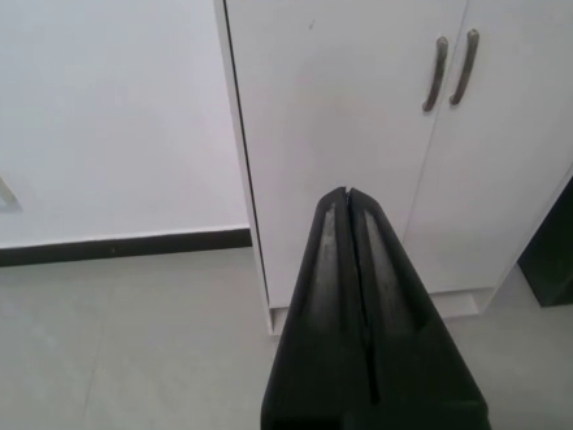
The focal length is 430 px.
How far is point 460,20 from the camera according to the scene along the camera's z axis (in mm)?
508

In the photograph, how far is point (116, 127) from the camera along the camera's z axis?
3.212 ft

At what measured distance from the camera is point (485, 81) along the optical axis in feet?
1.92

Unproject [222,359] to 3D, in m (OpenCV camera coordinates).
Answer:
(-0.166, 0.377, 1.124)

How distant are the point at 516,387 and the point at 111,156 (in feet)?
3.81

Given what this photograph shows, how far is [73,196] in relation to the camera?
1.13 meters

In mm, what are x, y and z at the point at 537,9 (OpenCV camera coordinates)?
(313, -257, 513)

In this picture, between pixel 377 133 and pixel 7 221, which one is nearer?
pixel 377 133

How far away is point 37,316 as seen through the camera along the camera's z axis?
121.4 cm

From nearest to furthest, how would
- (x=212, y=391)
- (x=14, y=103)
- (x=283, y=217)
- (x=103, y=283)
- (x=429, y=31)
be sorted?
1. (x=429, y=31)
2. (x=283, y=217)
3. (x=14, y=103)
4. (x=212, y=391)
5. (x=103, y=283)

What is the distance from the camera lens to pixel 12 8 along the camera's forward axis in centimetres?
78.6

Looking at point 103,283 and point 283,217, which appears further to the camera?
point 103,283

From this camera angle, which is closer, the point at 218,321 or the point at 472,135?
the point at 472,135

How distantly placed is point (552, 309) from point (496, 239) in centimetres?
48.6

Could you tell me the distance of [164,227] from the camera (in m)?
1.25

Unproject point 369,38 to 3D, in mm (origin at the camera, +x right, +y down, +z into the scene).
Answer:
(101, -216, 516)

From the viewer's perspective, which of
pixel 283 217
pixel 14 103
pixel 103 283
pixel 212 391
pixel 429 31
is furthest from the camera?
pixel 103 283

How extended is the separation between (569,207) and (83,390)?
1296mm

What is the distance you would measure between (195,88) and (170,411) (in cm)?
76.1

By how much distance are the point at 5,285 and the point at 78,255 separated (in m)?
0.22

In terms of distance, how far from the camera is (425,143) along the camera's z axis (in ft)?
2.15

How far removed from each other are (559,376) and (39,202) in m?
1.43

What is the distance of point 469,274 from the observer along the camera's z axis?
994 millimetres
